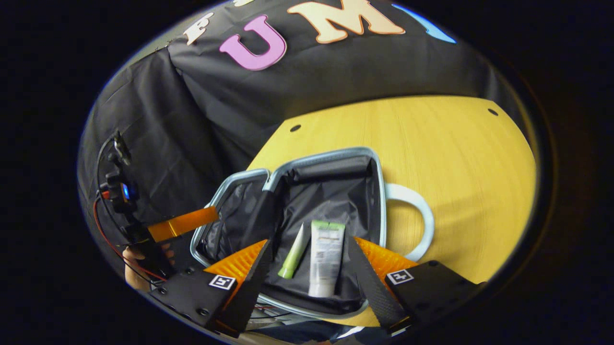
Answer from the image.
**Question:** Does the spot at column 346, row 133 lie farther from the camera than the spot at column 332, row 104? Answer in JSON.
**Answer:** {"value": false}

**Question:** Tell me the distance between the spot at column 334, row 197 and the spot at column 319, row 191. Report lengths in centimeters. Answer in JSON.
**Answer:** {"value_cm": 4.1}

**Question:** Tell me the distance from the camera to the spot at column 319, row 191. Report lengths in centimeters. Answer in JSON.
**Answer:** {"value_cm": 34.2}

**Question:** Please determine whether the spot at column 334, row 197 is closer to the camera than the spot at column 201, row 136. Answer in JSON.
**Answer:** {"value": true}

